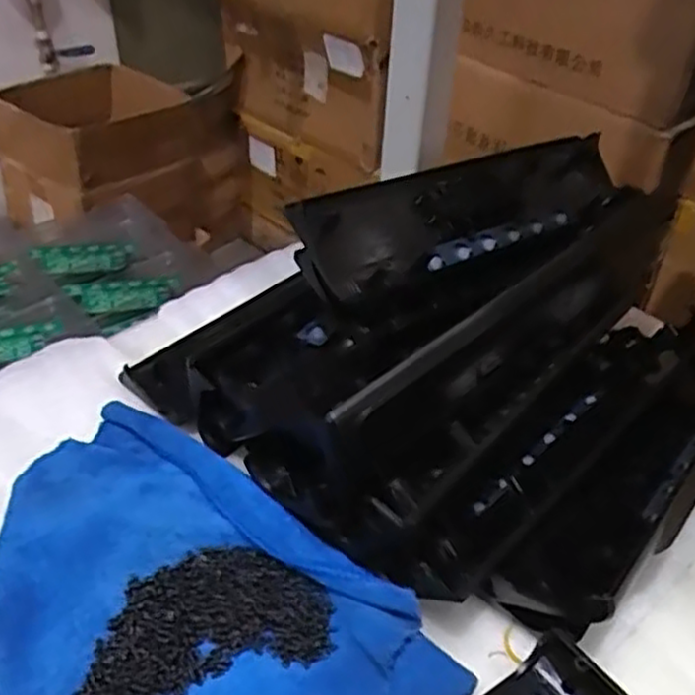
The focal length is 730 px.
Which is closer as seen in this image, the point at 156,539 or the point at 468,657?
the point at 468,657

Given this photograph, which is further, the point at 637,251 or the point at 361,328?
the point at 637,251

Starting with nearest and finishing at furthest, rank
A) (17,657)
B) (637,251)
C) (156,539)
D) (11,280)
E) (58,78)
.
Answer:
(17,657), (156,539), (637,251), (11,280), (58,78)

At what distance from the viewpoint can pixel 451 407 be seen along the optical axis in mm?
351

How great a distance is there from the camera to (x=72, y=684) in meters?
0.314

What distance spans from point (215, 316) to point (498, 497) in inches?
9.12

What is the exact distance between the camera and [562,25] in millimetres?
1077

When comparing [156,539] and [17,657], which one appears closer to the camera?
[17,657]

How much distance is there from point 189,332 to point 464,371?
22.0 cm

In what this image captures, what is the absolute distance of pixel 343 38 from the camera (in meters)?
1.427

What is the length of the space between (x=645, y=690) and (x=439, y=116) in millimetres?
425

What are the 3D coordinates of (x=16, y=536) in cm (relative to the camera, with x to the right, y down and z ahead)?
(-16.0, 9.1, 35.5)

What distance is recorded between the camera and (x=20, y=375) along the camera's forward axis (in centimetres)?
45.5

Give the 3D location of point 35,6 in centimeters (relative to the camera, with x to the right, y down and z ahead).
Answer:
(-56.7, -62.0, 133.7)

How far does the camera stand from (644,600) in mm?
362

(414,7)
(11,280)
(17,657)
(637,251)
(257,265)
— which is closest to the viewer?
(17,657)

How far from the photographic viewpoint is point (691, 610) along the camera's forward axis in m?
0.361

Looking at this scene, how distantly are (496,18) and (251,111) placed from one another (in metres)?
0.759

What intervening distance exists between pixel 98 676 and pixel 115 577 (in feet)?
0.164

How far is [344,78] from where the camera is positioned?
1.493 meters

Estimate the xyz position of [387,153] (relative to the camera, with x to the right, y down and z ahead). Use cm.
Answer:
(3.2, -15.6, 59.2)

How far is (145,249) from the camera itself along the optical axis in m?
0.919
